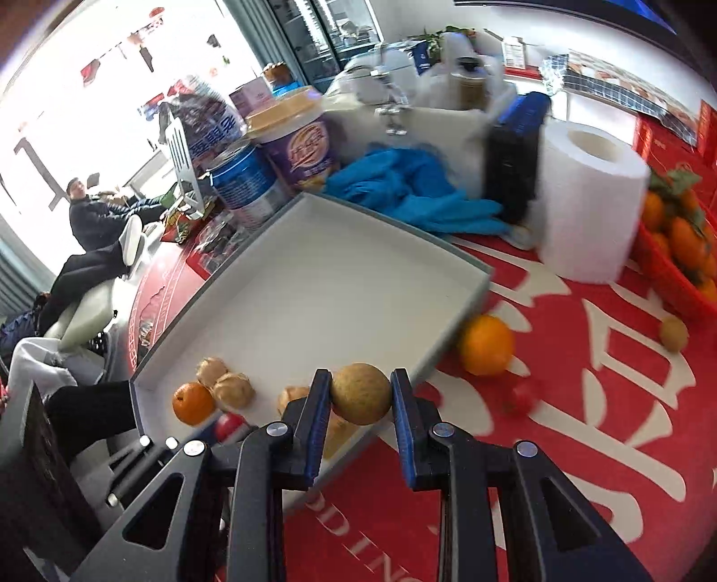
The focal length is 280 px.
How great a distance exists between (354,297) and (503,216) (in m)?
0.144

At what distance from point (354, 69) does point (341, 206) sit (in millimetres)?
130

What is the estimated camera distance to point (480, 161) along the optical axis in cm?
18.3

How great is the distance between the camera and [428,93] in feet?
0.553

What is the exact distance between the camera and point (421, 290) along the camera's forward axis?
0.201 metres

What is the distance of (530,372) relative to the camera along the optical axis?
0.148m

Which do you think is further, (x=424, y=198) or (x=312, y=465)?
(x=424, y=198)

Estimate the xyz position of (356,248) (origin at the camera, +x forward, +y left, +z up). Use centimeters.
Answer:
(24.4, 0.5, 5.2)

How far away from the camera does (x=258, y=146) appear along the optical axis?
22.5cm

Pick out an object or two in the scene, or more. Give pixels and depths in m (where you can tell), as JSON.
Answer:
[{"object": "yellow-brown round fruit", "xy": [361, 393], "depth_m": 0.102}, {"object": "white paper roll", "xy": [592, 202]}, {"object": "small yellow fruit", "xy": [673, 332]}, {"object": "small red fruit", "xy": [522, 396], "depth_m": 0.142}]

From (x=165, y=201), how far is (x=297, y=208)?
52.8cm

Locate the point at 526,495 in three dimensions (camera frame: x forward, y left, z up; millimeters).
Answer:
(47, -41, -47)

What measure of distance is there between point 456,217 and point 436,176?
42 millimetres

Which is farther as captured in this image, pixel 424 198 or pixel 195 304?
pixel 195 304

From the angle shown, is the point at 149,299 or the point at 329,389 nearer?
the point at 329,389

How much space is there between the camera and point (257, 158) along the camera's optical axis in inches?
8.87

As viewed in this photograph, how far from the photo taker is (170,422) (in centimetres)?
20.6

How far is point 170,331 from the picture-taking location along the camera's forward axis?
0.756 feet
